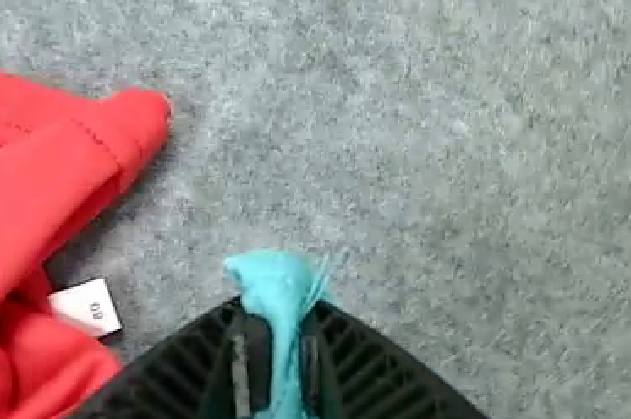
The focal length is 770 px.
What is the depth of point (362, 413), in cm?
9.9
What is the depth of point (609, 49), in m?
0.222
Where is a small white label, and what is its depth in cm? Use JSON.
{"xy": [83, 304], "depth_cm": 19.0}
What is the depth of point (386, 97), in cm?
21.6
